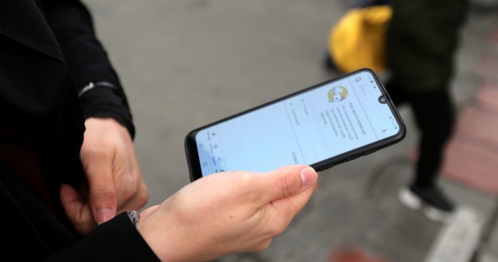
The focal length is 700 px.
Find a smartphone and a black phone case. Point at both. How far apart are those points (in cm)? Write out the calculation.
Smartphone: at (300, 128), depth ≈ 50.0 cm
Black phone case: at (316, 166), depth ≈ 47.1 cm
Gap in the image plane ≈ 2.7 cm
Depth gap = 50.0 - 47.1 = 2.9 cm
Total distance = sqrt(gap in the image plane^2 + depth gap^2) = sqrt(2.7^2 + 2.9^2) = 4.0 cm
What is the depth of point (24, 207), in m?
0.409
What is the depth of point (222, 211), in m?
0.412
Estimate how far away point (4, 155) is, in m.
0.415
